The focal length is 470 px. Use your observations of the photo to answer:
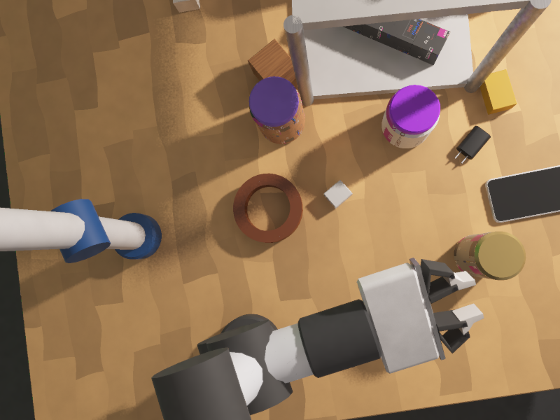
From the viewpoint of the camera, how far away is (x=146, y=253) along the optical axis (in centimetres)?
77.9

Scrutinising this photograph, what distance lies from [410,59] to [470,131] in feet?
0.502

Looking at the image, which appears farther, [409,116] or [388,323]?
[409,116]

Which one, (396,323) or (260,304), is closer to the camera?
(396,323)

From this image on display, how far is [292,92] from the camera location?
2.255 ft

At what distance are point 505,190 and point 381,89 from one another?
25.5cm

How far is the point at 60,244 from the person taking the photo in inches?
22.02

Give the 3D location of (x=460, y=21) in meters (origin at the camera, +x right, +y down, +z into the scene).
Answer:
(0.295, -0.309, 0.768)

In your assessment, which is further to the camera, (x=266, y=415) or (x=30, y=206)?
(x=30, y=206)

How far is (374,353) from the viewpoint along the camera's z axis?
508 mm

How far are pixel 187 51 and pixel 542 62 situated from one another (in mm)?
599

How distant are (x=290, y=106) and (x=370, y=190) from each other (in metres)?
0.202

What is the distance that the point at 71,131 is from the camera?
33.51 inches

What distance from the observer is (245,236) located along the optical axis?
79.5 cm

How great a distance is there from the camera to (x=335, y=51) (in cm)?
78.8

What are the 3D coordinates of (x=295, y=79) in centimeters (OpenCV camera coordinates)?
(2.6, -22.5, 80.7)

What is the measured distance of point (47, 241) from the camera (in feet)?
1.748
